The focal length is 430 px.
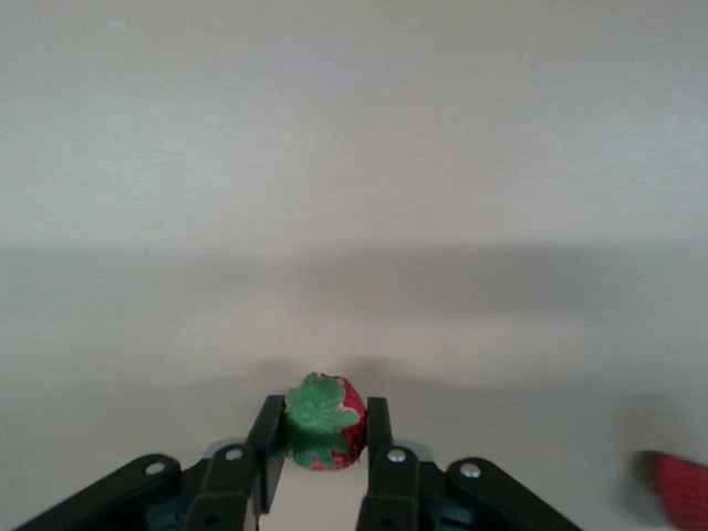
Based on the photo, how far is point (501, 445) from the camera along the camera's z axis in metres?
0.189

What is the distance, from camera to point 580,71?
0.552 feet

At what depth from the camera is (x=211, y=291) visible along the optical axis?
182 millimetres

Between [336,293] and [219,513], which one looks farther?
[336,293]

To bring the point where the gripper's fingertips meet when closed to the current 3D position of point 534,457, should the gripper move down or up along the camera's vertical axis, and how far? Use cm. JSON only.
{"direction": "down", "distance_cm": 2.5}

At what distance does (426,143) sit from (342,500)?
0.530ft

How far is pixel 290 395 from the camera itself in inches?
5.81

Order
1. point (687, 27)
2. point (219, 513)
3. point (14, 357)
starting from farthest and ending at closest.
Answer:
point (14, 357) → point (687, 27) → point (219, 513)

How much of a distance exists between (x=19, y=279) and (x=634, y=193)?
26.2 centimetres

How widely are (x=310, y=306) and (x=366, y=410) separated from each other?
2.12 inches

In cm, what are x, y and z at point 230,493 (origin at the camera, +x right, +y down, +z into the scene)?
(-2.9, 5.2, 9.7)

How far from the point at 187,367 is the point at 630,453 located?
0.200m

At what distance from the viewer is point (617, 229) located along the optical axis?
0.176 m

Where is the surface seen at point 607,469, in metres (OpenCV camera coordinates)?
(0.113, 0.091, 0.190)

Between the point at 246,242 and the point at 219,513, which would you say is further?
the point at 246,242

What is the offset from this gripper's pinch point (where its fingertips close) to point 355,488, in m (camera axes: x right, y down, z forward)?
(0.010, 0.040, 0.029)

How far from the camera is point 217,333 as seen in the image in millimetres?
185

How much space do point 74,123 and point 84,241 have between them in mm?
49

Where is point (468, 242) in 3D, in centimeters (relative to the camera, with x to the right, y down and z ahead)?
(4.6, -1.0, 17.8)

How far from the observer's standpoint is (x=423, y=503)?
10.5 cm

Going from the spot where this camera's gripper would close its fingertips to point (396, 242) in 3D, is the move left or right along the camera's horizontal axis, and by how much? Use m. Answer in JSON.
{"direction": "right", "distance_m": 0.027}

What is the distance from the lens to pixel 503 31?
0.547 ft

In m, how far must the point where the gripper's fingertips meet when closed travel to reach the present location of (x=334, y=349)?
0.032

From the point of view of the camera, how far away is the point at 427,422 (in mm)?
188

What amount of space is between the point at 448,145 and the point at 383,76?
3.8 cm

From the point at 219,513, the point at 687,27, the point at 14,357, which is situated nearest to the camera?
the point at 219,513

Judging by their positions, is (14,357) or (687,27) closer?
(687,27)
